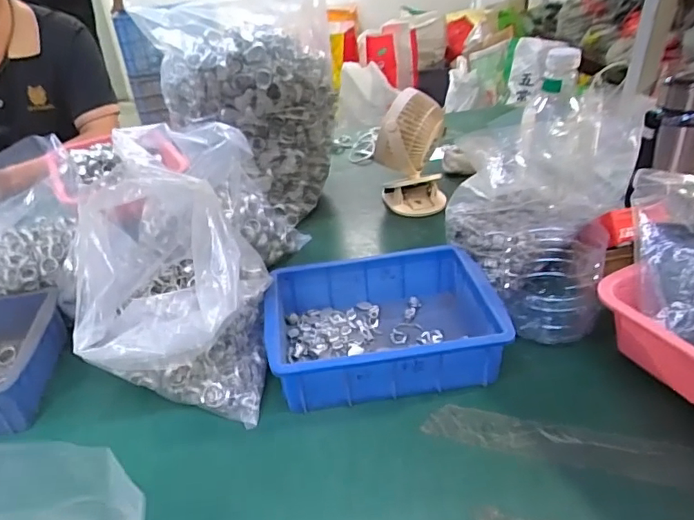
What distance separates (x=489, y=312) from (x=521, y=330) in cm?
7.9

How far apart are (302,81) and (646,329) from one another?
22.47 inches

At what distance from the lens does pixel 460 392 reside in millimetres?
523

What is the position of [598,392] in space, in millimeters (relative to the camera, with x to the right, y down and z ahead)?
(252, 133, 524)

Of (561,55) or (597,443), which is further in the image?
(561,55)

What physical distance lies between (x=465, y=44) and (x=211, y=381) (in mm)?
2598

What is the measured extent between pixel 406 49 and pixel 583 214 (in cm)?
226.2

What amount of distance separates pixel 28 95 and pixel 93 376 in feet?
2.621

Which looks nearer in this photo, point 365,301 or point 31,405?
point 31,405

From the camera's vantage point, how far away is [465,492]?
17.37 inches

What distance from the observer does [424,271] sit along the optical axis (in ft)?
2.088

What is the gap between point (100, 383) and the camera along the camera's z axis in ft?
1.879

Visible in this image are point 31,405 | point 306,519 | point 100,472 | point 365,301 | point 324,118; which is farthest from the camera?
point 324,118

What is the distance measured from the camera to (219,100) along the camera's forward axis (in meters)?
0.777

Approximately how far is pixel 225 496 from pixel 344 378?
152 mm

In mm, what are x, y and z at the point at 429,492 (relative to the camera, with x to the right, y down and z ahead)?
(71, 203, 445)

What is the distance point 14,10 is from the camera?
1.013 m

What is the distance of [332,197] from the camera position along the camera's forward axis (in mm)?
957

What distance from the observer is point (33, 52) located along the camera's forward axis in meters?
1.040

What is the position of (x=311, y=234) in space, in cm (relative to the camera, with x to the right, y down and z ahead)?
(-5.8, -4.2, 82.5)

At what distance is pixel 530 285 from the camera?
635mm

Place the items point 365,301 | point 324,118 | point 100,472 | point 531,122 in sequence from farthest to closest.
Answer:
1. point 324,118
2. point 531,122
3. point 365,301
4. point 100,472

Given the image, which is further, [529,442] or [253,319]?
[253,319]
